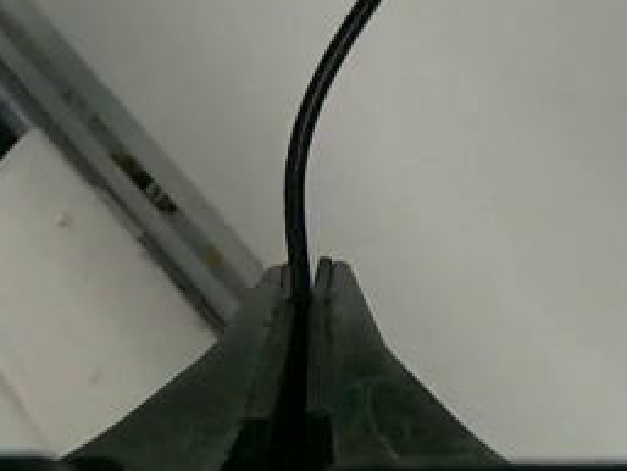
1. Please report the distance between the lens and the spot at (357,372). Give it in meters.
Somewhere near 0.099 meters.
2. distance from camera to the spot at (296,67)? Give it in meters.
It's about 0.402 meters away.
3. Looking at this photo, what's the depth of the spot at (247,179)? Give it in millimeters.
It's 407 millimeters away.
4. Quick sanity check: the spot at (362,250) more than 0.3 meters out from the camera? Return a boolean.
True
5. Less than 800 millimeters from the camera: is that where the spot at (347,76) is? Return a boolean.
True
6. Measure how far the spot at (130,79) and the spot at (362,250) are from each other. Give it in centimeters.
It's about 13.7 centimeters.
